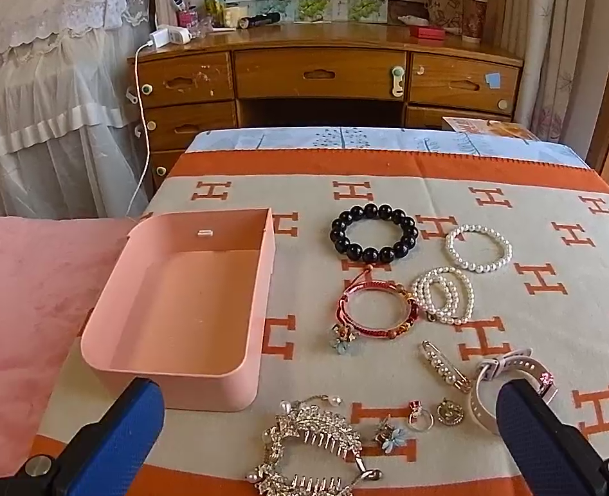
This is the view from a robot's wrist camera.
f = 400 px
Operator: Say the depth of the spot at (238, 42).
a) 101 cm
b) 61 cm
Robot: a) 101 cm
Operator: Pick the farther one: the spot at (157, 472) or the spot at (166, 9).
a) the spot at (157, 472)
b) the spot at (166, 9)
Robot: b) the spot at (166, 9)
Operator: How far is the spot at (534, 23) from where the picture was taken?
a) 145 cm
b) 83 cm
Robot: b) 83 cm
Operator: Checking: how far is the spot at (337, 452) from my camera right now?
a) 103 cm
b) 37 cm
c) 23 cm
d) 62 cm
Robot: c) 23 cm
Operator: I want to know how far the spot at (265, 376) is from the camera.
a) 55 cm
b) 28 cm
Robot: b) 28 cm
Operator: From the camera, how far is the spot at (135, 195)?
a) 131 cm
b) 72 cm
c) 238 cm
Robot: a) 131 cm
